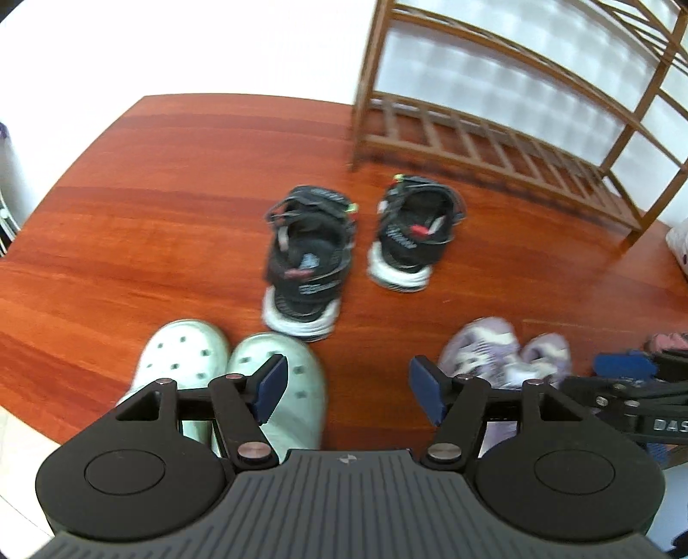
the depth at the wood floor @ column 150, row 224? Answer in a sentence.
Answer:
Its depth is about 346 mm.
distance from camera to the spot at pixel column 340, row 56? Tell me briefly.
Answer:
524 mm.
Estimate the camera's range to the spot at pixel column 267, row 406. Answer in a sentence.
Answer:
That's 107 mm.
